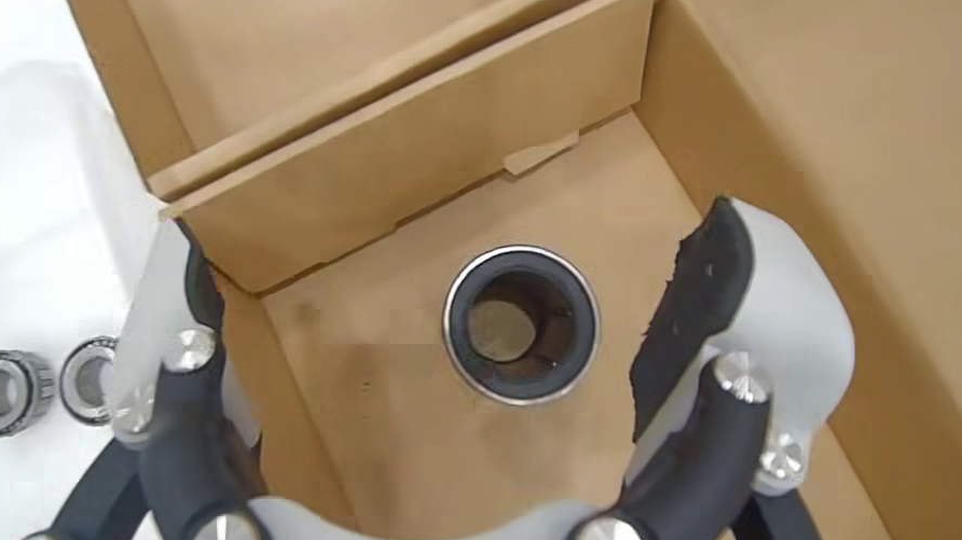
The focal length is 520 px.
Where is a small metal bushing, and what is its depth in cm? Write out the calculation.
Position in the image: (10, 387)
Endpoints: (8, 350), (8, 434)
Size in the image = 434 - 350 = 84 px
Physical size: about 3.7 cm
Depth = focal length * physical size / size in the image = 520 * 3.7 / 84 = 22.9 cm
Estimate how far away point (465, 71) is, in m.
0.184
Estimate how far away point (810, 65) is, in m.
0.162
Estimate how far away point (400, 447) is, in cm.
21.9
